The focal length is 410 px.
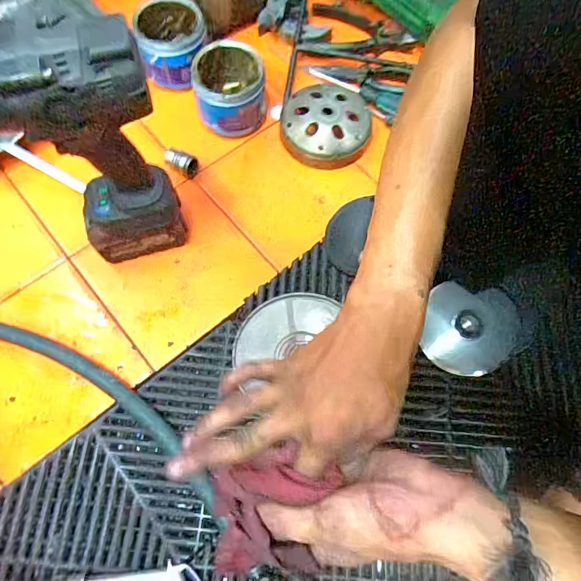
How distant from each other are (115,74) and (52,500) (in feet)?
1.42

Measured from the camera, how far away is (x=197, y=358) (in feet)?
1.65

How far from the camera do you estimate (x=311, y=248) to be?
55.7cm

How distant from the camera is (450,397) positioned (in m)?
0.49

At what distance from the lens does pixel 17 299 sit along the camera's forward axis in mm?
528

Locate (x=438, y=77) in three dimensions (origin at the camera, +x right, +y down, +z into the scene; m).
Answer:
(0.109, -0.156, 0.313)

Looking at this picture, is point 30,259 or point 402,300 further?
point 30,259

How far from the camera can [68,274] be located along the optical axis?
540 millimetres

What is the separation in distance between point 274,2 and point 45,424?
0.69m

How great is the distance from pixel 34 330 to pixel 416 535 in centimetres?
49.2

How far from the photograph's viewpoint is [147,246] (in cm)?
52.7

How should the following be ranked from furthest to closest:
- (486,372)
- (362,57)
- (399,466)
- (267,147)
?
(362,57) > (267,147) > (486,372) > (399,466)

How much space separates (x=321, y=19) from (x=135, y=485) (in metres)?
0.73

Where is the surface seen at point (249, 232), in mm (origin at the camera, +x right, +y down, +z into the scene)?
(-56, -79, 572)

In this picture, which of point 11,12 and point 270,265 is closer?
point 270,265

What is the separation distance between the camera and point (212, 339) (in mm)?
511

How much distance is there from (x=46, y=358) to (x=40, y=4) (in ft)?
2.01

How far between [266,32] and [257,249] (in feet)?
1.25

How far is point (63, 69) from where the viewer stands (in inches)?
12.27

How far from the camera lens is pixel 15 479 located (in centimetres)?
44.9

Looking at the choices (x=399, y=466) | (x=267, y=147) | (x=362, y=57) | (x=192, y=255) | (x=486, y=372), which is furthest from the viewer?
(x=362, y=57)

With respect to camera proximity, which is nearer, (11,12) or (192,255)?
(192,255)

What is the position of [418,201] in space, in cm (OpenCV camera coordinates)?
(9.2, -6.4, 30.3)
